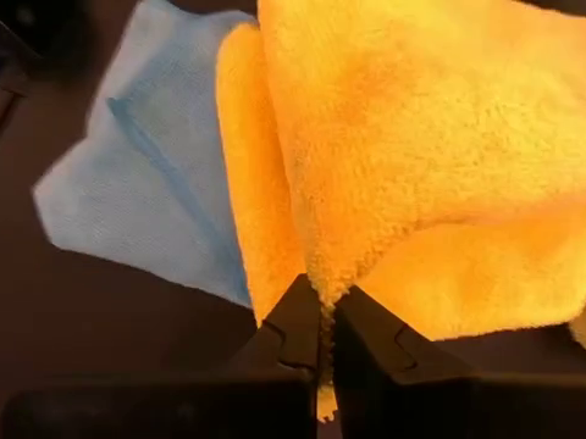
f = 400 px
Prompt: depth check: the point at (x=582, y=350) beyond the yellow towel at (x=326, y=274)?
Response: Yes

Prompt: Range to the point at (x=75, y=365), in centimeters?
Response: Depth: 18.5 centimeters.

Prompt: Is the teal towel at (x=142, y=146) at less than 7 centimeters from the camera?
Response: No

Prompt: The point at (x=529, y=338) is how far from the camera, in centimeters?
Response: The camera is 19.0 centimeters from the point at (x=529, y=338).

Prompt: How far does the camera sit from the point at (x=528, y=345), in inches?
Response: I'd say 7.4 inches.

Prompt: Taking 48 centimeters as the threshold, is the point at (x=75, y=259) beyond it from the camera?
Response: No

